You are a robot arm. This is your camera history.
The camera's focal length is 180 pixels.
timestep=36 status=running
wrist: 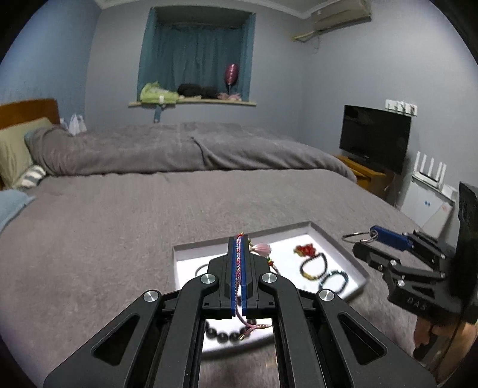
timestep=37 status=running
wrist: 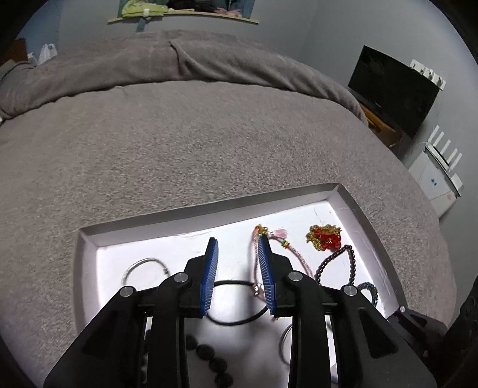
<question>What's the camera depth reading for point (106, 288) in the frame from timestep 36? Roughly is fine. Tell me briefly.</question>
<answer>Maybe 22 cm.</answer>
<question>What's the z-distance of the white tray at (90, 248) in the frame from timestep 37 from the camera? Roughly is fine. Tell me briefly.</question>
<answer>About 12 cm.</answer>
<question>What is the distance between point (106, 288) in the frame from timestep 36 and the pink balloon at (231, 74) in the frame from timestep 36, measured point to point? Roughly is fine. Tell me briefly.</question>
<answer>approx 285 cm</answer>
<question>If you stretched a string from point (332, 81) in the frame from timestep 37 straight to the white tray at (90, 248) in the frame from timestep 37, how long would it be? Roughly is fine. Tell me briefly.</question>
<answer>About 86 cm.</answer>
